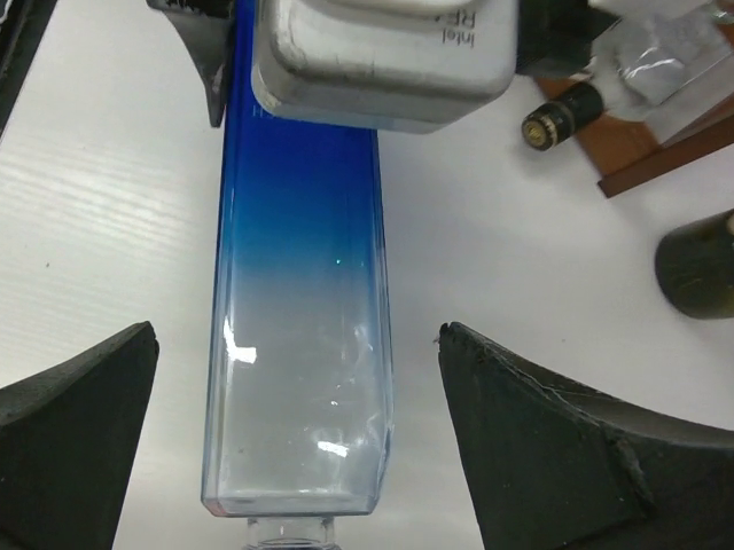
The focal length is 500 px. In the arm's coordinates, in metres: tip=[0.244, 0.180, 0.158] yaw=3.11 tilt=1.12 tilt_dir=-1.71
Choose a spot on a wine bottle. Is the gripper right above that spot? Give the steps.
Wine bottle: at (724, 254)
Where the gripper would land: (284, 337)
Gap right in the image ≈ 0.304 m
Gap up in the image ≈ 0.069 m
Image right, in the arm's axes = (cos(yaw), sin(yaw)) = (cos(3.11), sin(3.11)) = (-1.000, 0.032)
Image up, in the arm's axes = (-sin(yaw), cos(yaw)) = (-0.032, -1.000)
Move = gap right × image right + gap up × image up = 0.304 × (-1.000, 0.032) + 0.069 × (-0.032, -1.000) = (-0.306, -0.059) m
Goal = tip + move = (0.244, 0.180) + (-0.306, -0.059) = (-0.062, 0.121) m
Length of the move = √((-0.306)² + (-0.059)²) = 0.312 m
Lined up (within 0.02 m)? 0.312 ≥ 0.02, so no
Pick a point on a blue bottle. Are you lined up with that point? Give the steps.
Blue bottle: at (298, 409)
Where the gripper would land: (284, 337)
Gap right in the image ≈ 0.004 m
Gap up in the image ≈ -0.023 m
Image right, in the arm's axes = (cos(yaw), sin(yaw)) = (cos(3.11), sin(3.11)) = (-1.000, 0.032)
Image up, in the arm's axes = (-sin(yaw), cos(yaw)) = (-0.032, -1.000)
Move = gap right × image right + gap up × image up = 0.004 × (-1.000, 0.032) + (-0.023) × (-0.032, -1.000) = (-0.003, 0.023) m
Goal = tip + move = (0.244, 0.180) + (-0.003, 0.023) = (0.241, 0.203) m
Length of the move = √((-0.003)² + 0.023²) = 0.023 m
Lined up (within 0.02 m)? 0.023 ≥ 0.02, so no
